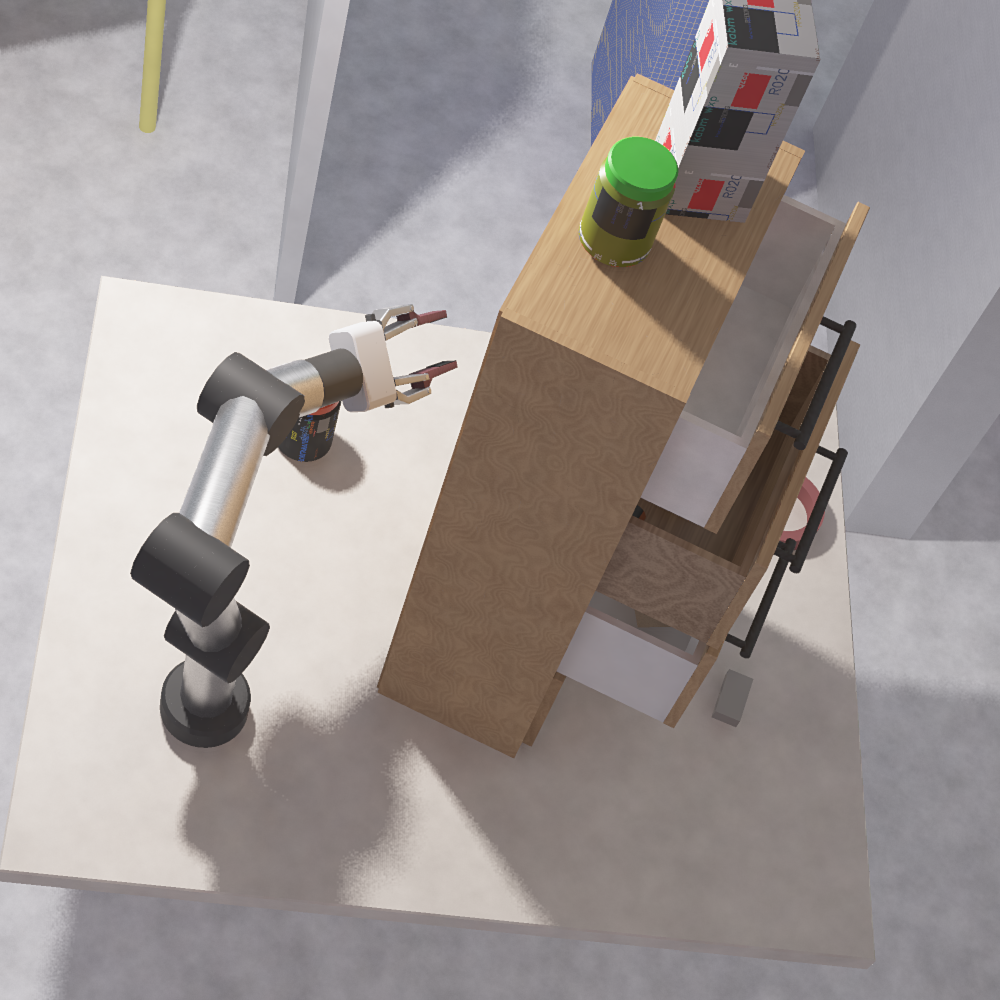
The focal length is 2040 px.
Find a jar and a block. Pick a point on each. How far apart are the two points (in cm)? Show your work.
Jar: at (628, 202), depth ≈ 160.3 cm
Block: at (732, 698), depth ≈ 225.1 cm
Gap in the image plane ≈ 47.9 cm
Depth gap = 225.1 − 160.3 = 64.8 cm
Total distance = √(gap in the image plane² + depth gap²) = √(47.9² + 64.8²) = 80.6 cm
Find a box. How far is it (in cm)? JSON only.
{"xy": [737, 103], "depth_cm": 160.0}
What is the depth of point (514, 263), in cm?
342.6
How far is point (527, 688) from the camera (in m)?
2.053
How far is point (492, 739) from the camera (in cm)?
216.4
